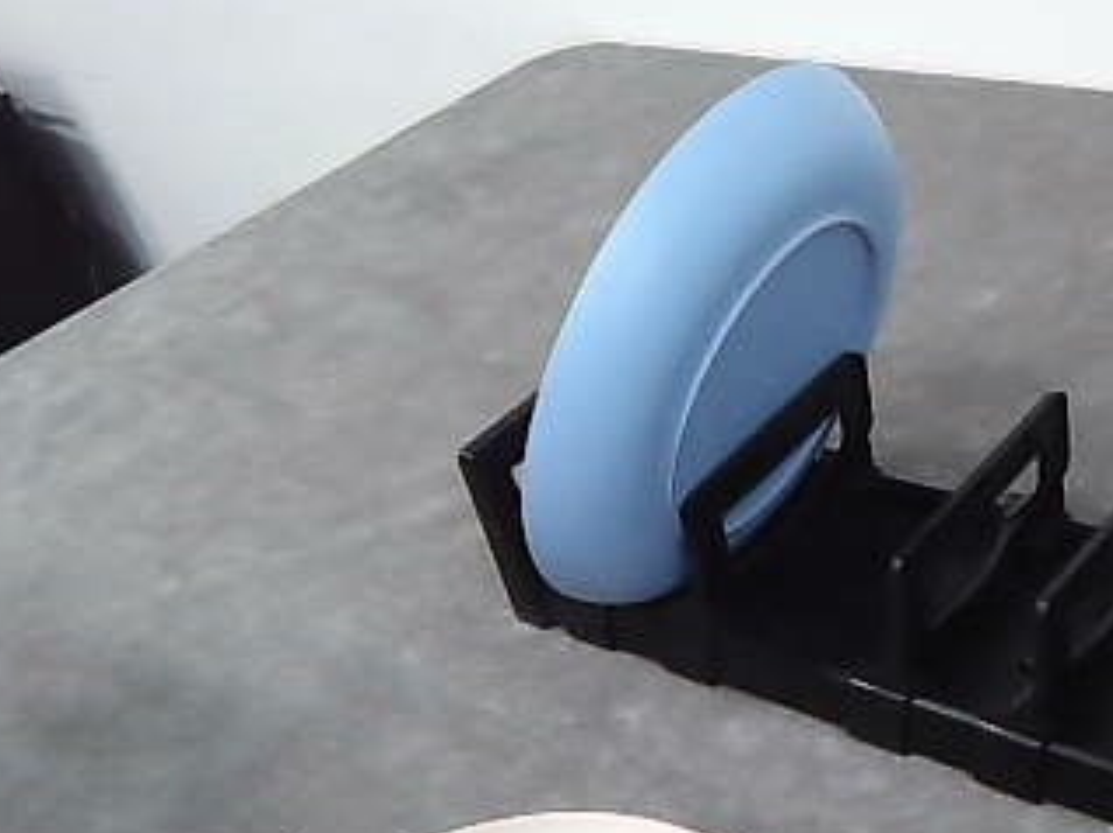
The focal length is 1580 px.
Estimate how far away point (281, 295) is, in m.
0.90
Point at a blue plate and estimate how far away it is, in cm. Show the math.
Pixel: (740, 271)
Edge pixels: (529, 549), (873, 116)
Span in pixels = √((873 - 529)² + (549 - 116)²) = 553 px
Physical span ≈ 18.1 cm
Depth = focal length · physical span / span in pixels = 1580 · 18.1 / 553 = 51.7 cm
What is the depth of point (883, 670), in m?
0.52
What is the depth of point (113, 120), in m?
1.63
